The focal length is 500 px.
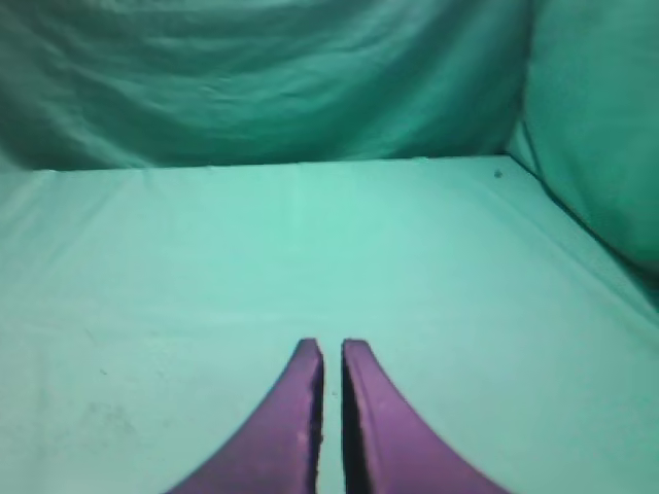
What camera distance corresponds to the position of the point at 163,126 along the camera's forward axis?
752 mm

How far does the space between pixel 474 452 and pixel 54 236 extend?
1.634 feet

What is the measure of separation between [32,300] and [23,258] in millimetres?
91

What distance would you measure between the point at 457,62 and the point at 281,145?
0.899ft

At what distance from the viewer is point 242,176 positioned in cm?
70.2

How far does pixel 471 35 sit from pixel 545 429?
518 millimetres

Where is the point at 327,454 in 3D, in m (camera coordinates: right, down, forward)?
(-0.002, 0.135, 0.303)

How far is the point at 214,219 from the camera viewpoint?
0.59m

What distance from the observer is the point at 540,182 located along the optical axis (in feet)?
2.07

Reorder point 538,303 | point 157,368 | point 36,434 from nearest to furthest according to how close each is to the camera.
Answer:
point 36,434 → point 157,368 → point 538,303

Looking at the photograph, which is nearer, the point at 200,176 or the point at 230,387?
the point at 230,387

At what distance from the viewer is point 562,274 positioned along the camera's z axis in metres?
0.46

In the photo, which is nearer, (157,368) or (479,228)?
(157,368)

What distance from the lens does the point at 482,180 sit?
2.120 feet

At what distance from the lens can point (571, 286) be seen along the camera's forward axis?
44.1 centimetres

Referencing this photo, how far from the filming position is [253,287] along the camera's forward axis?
46.4cm

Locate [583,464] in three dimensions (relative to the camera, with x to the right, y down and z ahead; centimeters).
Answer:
(14.4, 13.5, 29.2)
